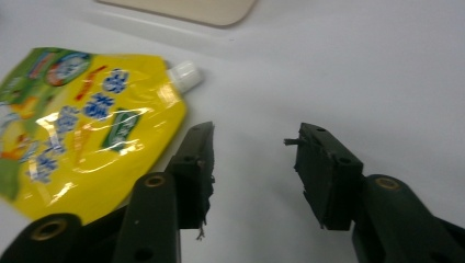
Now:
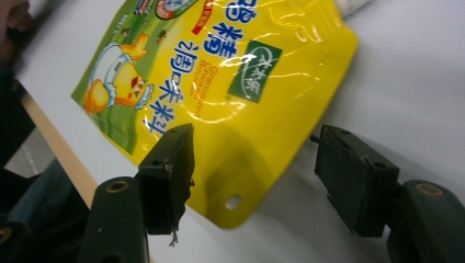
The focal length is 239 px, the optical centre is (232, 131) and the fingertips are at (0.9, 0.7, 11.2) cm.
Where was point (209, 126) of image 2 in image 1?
[86, 173]
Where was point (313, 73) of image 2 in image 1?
[159, 131]
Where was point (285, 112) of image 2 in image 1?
[140, 160]
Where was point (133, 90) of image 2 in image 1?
[18, 145]
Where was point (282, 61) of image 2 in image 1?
[138, 124]
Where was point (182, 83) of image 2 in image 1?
[64, 140]
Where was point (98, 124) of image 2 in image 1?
out of view
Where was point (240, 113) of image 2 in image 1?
[110, 162]
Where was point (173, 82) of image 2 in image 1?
[56, 139]
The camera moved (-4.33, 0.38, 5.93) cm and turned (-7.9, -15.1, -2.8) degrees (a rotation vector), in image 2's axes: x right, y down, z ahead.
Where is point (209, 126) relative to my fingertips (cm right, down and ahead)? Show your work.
Match in image 1: (86, 173)
Lens distortion: small
Corrected for the turn = (86, 173) rotated by (7.9, 15.1, 2.8) degrees = (162, 132)
Shift in x = 162 - 209 = -47 px
Pixels from centre = 162 - 232 = -70 px
Depth = (focal length * move right - pixels from centre * move ahead) / shift = (239 * (-4.33) - (-70) * 5.93) / (-47) = (-1034.87 - (-415.1)) / (-47) = -619.77 / (-47) = 13.2 cm
Right of the camera = (x - centre x) * depth / focal length = (209 - 232) * 13.2 / 239 = -1.3 cm
Down from the camera = (y - centre y) * depth / focal length = (126 - 131) * 13.2 / 239 = -0.3 cm
From the fingertips = (right, down, depth) - fingertips = (-1.3, -0.3, 13.2) - (0.9, 0.7, 11.2) = (-2.2, -1.0, 2.0) cm
Between the fingers? no
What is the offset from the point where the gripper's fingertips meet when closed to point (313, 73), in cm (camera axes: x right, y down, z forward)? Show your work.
Match in image 1: (159, 131)
Lens distortion: small
Corrected for the turn = (159, 131) rotated by (7.9, 15.1, 2.8) degrees = (225, 96)
Shift in x = 225 - 313 = -88 px
Pixels from centre = 225 - 232 = -7 px
Depth = (focal length * move right - pixels from centre * move ahead) / shift = (239 * (-4.33) - (-7) * 5.93) / (-88) = (-1034.87 - (-41.51)) / (-88) = -993.36 / (-88) = 11.3 cm
Right of the camera = (x - centre x) * depth / focal length = (313 - 232) * 11.3 / 239 = 3.8 cm
Down from the camera = (y - centre y) * depth / focal length = (73 - 131) * 11.3 / 239 = -2.7 cm
From the fingertips = (right, down, depth) - fingertips = (3.8, -2.7, 11.3) - (0.9, 0.7, 11.2) = (2.9, -3.4, 0.1) cm
Between the fingers? no
